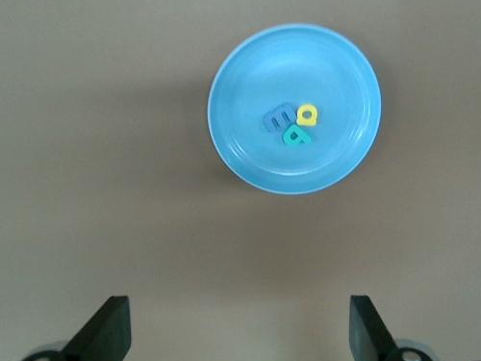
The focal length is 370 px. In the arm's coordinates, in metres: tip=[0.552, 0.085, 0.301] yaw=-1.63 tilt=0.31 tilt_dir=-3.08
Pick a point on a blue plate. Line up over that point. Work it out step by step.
Blue plate: pixel (291, 66)
Going straight down, the gripper lands at: (245, 117)
Gap right in the image ≈ 0.054 m
Gap up in the image ≈ 0.056 m
Image right, in the arm's axes = (cos(yaw), sin(yaw)) = (cos(-1.63), sin(-1.63)) = (-0.059, -0.998)
Image up, in the arm's axes = (-sin(yaw), cos(yaw)) = (0.998, -0.059)
Move = gap right × image right + gap up × image up = 0.054 × (-0.059, -0.998) + 0.056 × (0.998, -0.059) = (0.053, -0.057) m
Goal = tip + move = (0.552, 0.085) + (0.053, -0.057) = (0.605, 0.028) m
Length of the move = √(0.053² + (-0.057)²) = 0.078 m
Lined up to begin with (within 0.02 m)? 0.078 ≥ 0.02, so no
